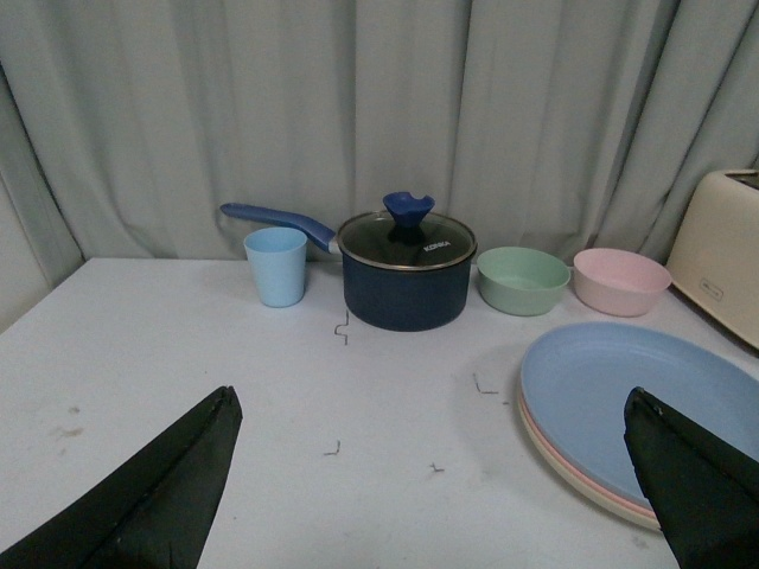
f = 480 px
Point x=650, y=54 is 29.4 cm above the tabletop.
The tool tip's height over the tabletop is 25.9 cm.
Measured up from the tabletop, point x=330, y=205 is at 10.5 cm.
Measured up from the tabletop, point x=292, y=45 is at 29.9 cm.
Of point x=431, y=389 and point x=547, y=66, point x=547, y=66 is higher.
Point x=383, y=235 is 9.7 cm above the tabletop.
